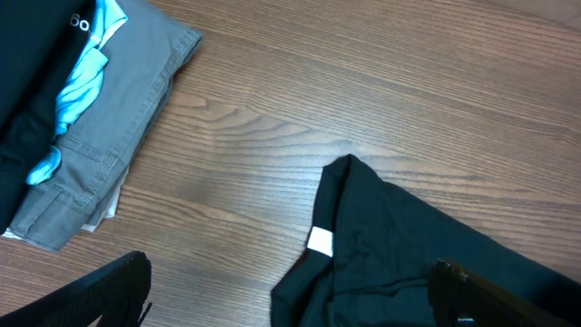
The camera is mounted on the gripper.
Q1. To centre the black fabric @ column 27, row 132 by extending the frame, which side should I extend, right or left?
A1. Left

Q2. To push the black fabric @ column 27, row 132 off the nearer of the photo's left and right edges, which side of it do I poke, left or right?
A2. Right

